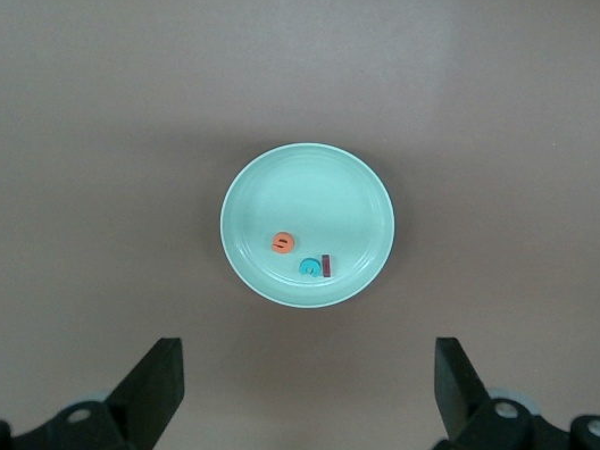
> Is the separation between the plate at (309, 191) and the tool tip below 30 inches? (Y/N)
Y
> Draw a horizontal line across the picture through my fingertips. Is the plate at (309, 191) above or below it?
above
